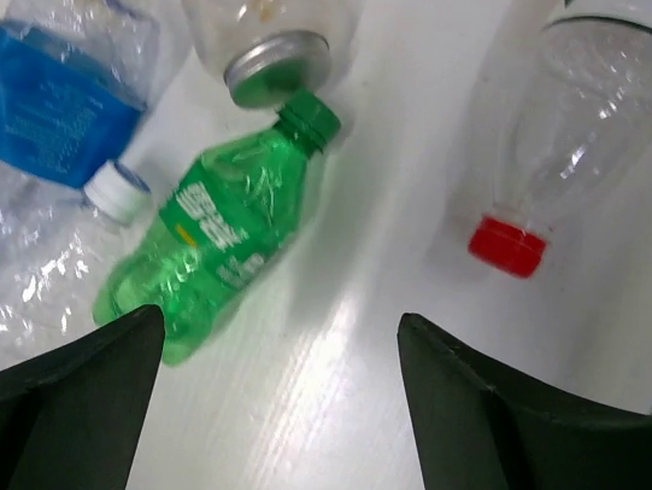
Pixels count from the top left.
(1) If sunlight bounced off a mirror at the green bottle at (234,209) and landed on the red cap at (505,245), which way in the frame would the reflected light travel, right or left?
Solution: Right
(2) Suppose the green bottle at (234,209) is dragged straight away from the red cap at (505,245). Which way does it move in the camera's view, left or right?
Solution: Left
